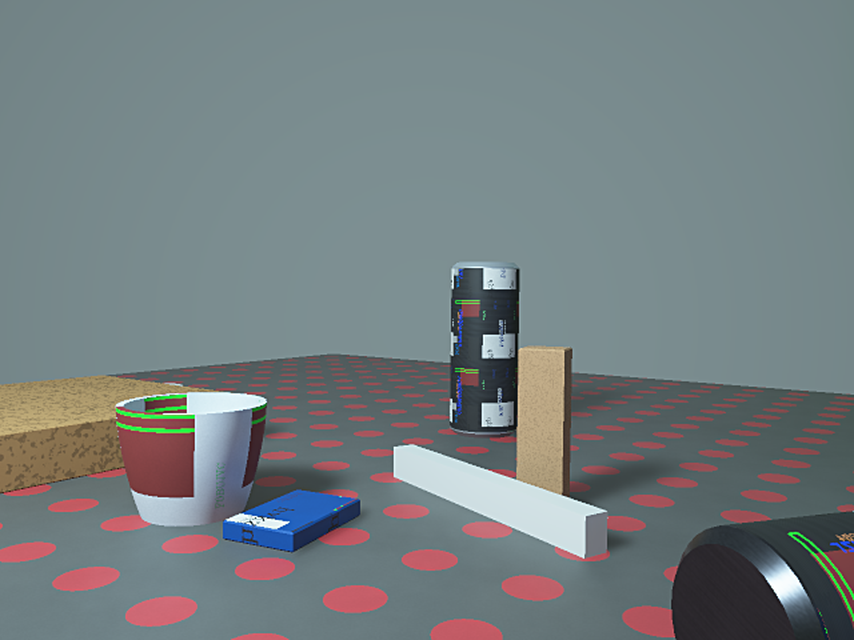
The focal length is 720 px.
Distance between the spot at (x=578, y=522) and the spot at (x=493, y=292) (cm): 25.9
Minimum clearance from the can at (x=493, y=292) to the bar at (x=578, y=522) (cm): 11.6
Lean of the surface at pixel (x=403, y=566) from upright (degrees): 90
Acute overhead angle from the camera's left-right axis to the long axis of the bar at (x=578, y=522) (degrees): 57
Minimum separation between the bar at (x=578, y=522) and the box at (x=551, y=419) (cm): 0.8
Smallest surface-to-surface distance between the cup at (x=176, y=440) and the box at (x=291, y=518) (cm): 1.4
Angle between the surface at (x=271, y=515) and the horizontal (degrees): 0
